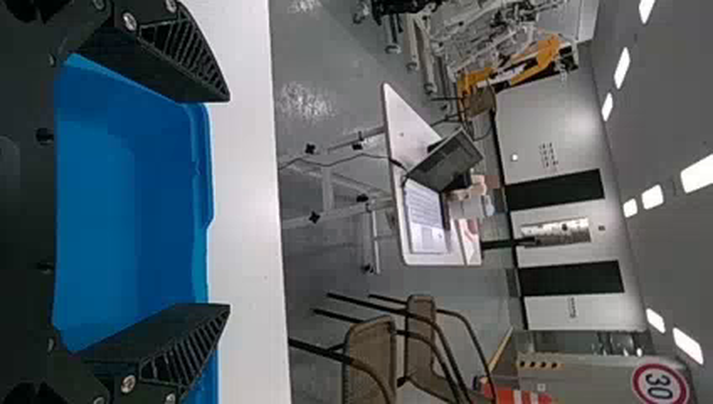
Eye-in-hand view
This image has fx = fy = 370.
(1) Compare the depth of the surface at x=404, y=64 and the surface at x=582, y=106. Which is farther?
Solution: the surface at x=582, y=106
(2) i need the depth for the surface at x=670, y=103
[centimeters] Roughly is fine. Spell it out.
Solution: four hundred fifty-nine centimetres
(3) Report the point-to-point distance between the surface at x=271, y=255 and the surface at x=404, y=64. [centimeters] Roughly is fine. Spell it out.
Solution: three hundred sixty-two centimetres
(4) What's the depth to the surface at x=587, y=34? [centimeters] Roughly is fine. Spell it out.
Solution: six hundred ninety-four centimetres
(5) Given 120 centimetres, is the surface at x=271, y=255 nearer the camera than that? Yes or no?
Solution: yes
